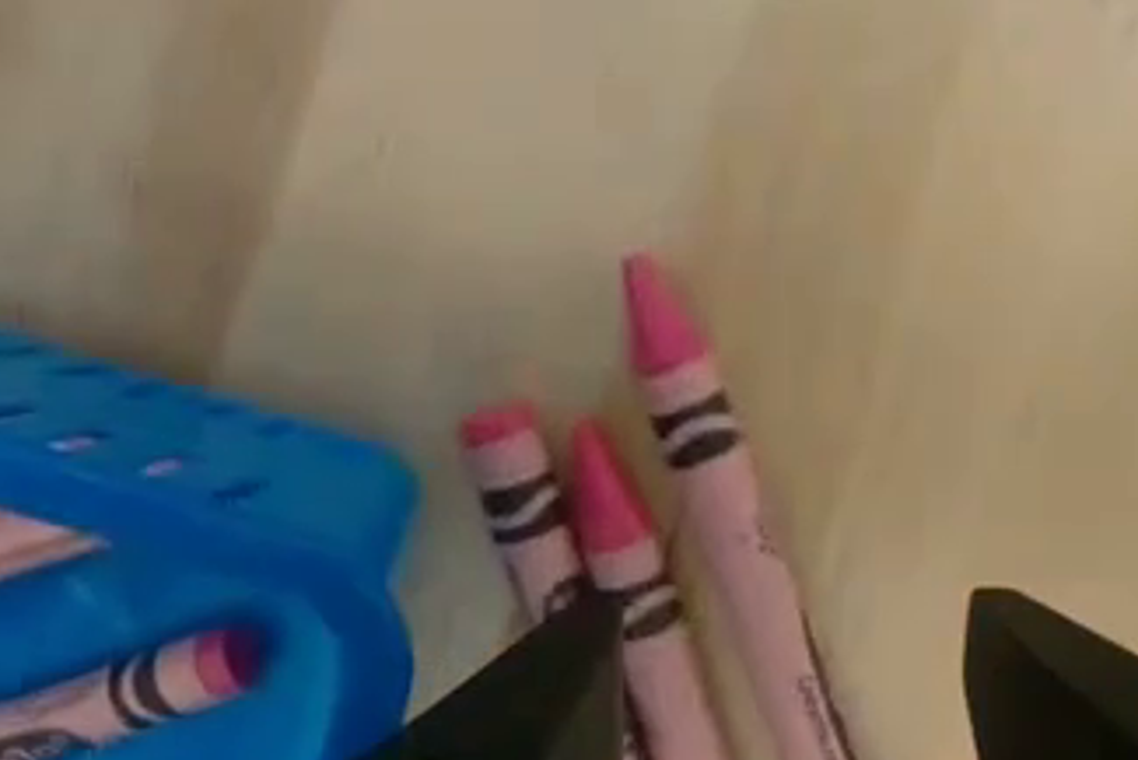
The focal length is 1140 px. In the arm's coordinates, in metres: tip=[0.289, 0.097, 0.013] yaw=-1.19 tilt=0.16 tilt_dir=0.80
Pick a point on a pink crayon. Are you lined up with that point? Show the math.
Pink crayon: at (695, 425)
Where the gripper would land: (806, 554)
Gap right in the image ≈ -0.013 m
Gap up in the image ≈ 0.015 m
Image right, in the arm's axes = (cos(yaw), sin(yaw)) = (cos(-1.19), sin(-1.19)) = (0.372, -0.928)
Image up, in the arm's axes = (-sin(yaw), cos(yaw)) = (0.928, 0.372)
Move = gap right * image right + gap up * image up = -0.013 * (0.372, -0.928) + 0.015 * (0.928, 0.372) = (0.009, 0.018) m
Goal = tip + move = (0.289, 0.097) + (0.009, 0.018) = (0.298, 0.115) m
Distance to move = sqrt(0.009^2 + 0.018^2) = 0.02012 m
Lined up (within 0.02 m)? 0.02012 >= 0.02, so no
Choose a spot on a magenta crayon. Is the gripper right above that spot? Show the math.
Magenta crayon: at (681, 726)
Where the gripper would land: (806, 554)
Gap right in the image ≈ -0.014 m
Gap up in the image ≈ -0.020 m
Image right, in the arm's axes = (cos(yaw), sin(yaw)) = (cos(-1.19), sin(-1.19)) = (0.372, -0.928)
Image up, in the arm's axes = (-sin(yaw), cos(yaw)) = (0.928, 0.372)
Move = gap right * image right + gap up * image up = -0.014 * (0.372, -0.928) + (-0.020) * (0.928, 0.372) = (-0.024, 0.006) m
Goal = tip + move = (0.289, 0.097) + (-0.024, 0.006) = (0.265, 0.103) m
Distance to move = sqrt((-0.024)^2 + 0.006^2) = 0.025 m
Lined up (within 0.02 m)? 0.025 >= 0.02, so no
